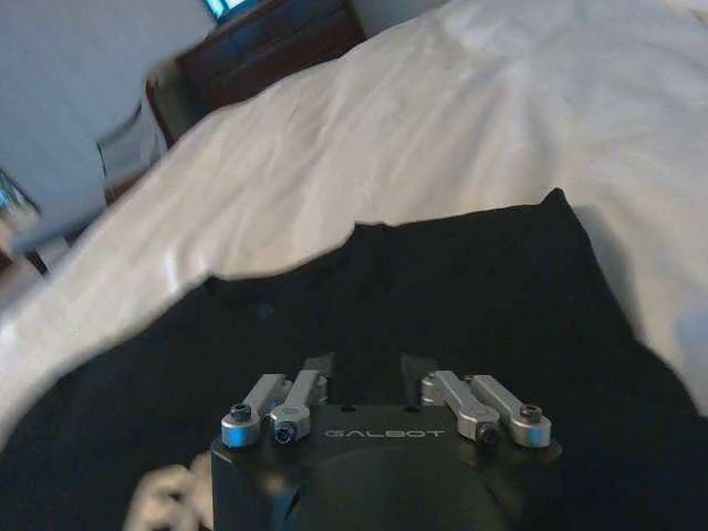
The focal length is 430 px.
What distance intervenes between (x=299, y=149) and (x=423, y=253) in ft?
1.44

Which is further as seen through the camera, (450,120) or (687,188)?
(450,120)

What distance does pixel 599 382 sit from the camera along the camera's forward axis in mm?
212

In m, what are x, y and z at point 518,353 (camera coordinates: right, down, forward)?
(0.093, 0.047, 0.238)

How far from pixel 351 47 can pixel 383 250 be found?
269.7cm

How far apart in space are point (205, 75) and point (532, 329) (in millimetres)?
3070

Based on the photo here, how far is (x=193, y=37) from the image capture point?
312.8cm

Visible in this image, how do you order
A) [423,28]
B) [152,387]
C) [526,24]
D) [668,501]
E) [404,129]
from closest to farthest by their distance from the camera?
[668,501], [152,387], [404,129], [526,24], [423,28]

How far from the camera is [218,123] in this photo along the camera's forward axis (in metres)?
1.36

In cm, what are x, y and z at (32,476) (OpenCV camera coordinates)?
(-25.2, 16.5, 34.2)

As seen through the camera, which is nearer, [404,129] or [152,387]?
[152,387]

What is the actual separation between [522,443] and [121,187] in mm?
1873

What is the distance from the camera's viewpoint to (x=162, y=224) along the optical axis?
0.76m

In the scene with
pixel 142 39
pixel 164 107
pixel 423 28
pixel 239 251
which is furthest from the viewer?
pixel 142 39

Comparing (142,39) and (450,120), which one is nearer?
(450,120)

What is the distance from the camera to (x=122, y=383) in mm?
389

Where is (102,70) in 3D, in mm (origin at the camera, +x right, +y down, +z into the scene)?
(-1877, -1512, 3261)

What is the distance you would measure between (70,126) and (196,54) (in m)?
1.52

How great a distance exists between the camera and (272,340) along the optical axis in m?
0.35

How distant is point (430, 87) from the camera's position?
0.66 metres

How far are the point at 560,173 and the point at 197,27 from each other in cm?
343.1

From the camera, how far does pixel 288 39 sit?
2.69m

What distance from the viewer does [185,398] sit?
34.3 centimetres
